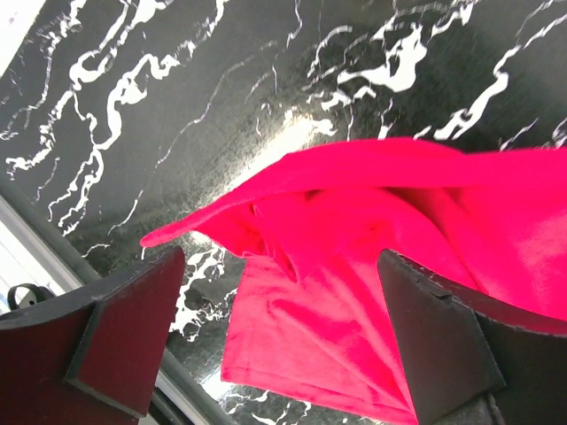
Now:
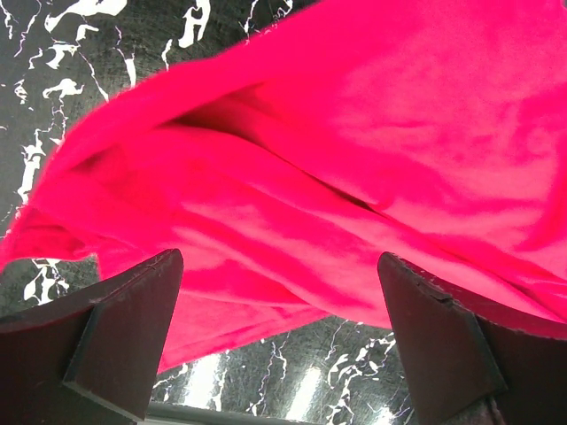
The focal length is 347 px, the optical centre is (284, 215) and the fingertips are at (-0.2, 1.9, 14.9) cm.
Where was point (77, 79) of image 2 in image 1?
[336, 123]
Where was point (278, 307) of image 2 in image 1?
[375, 391]
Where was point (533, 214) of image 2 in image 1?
out of view
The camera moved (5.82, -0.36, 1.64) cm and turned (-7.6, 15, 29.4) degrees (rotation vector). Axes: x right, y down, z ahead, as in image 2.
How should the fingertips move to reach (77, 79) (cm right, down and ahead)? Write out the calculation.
Same point in image 1: (336, 123)
Lens distortion: small
With the camera's turn undone = (336, 123) rotated by (7.6, -15, -29.4) degrees = (181, 81)
Parallax in x = 181 − 77 = 104 px
Pixels from centre = 181 − 284 = -103 px
Depth = (focal length × move right − pixels from centre × move ahead) / parallax = (347 × 5.82 − (-103) × 1.64) / 104 = (2019.54 − (-168.92)) / 104 = 2188.46 / 104 = 21.0 cm
Right of the camera ≈ -12.7 cm
Down from the camera ≈ -8.4 cm
Offset = (right, down, depth) − fingertips = (-12.7, -8.4, 21.0) − (-0.2, 1.9, 14.9) = (-12.5, -10.3, 6.1) cm
Would the fingertips close on that exact spot? no
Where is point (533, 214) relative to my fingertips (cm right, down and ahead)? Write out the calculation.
Same point in image 1: out of view, so can't triangulate
Depth ≈ 26.4 cm
Right of the camera ≈ 19.2 cm
Down from the camera ≈ -0.1 cm
Offset = (right, down, depth) − fingertips = (19.2, -0.1, 26.4) − (-0.2, 1.9, 14.9) = (19.4, -2.0, 11.5) cm
Would the fingertips close on that exact spot? no
